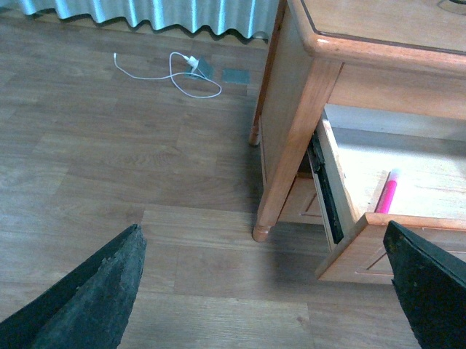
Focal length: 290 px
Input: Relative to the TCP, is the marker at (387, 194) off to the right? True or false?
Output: true
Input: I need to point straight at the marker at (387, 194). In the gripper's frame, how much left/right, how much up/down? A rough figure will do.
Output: right 0.23 m, down 0.18 m
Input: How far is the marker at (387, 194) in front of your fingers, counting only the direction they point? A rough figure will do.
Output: 0.30 m
